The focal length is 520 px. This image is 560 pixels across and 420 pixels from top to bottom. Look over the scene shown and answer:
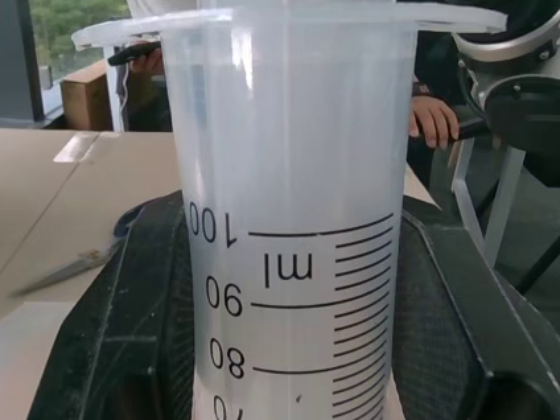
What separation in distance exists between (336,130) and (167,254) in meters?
0.03

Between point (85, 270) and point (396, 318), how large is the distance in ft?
1.21

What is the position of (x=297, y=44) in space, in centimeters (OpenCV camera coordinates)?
(0.2, -2.0, 6.3)

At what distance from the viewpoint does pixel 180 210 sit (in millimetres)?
83

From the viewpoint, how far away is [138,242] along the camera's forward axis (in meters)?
0.08

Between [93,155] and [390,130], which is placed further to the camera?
[93,155]

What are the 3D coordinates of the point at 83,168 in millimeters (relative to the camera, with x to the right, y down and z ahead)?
(-219, -46, 565)

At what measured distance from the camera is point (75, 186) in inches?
20.75

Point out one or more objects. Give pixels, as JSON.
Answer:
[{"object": "person", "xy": [159, 0]}]

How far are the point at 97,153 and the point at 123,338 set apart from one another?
0.58 metres

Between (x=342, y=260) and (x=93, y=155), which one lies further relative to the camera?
(x=93, y=155)

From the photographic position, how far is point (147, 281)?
0.07m

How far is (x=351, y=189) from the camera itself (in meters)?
0.07

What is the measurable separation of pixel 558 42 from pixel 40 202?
44.5 centimetres

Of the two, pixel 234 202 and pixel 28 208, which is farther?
pixel 28 208

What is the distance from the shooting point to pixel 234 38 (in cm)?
6.4

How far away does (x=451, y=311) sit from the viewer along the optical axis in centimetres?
6.6

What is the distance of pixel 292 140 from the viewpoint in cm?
6.7
